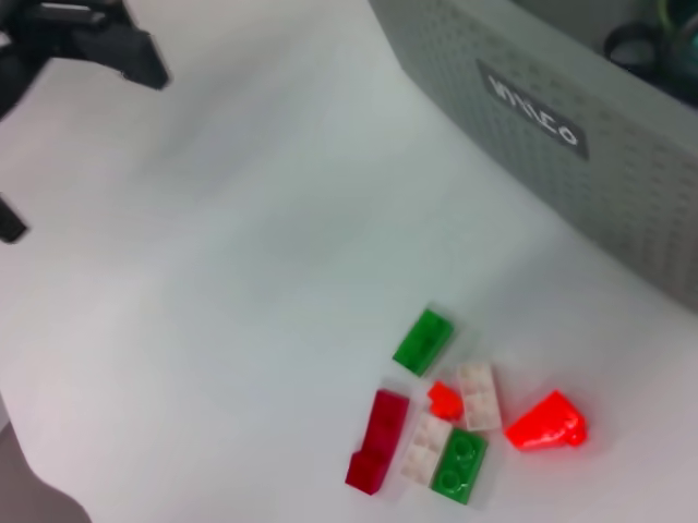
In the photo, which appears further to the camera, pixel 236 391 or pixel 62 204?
pixel 62 204

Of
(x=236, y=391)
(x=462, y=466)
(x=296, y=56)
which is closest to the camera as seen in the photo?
(x=462, y=466)

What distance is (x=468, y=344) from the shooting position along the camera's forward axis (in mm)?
333

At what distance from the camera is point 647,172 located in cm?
20.6

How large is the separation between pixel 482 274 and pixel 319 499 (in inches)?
5.57

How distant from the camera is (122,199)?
0.46 meters

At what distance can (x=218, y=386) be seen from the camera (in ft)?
1.24

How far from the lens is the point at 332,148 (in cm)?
41.1

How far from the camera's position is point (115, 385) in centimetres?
40.4

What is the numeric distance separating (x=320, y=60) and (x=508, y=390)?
0.830ft

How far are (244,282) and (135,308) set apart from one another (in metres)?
0.08

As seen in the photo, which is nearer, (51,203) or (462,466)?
(462,466)

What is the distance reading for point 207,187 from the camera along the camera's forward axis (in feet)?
1.43

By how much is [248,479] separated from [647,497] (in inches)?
7.59

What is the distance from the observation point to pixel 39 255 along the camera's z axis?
1.541 feet

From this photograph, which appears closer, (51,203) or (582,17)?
(582,17)

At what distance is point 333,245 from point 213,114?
0.483ft

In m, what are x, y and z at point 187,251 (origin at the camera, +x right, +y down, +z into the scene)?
(-0.108, -0.009, 0.422)

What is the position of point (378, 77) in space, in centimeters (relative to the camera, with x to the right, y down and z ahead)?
(1.5, -11.9, 41.9)

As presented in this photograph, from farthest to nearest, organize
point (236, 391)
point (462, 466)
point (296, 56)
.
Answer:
point (296, 56), point (236, 391), point (462, 466)

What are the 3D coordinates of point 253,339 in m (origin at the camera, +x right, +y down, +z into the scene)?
(-0.059, 0.042, 0.380)

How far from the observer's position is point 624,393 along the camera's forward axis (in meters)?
0.30

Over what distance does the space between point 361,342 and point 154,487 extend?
0.463 ft
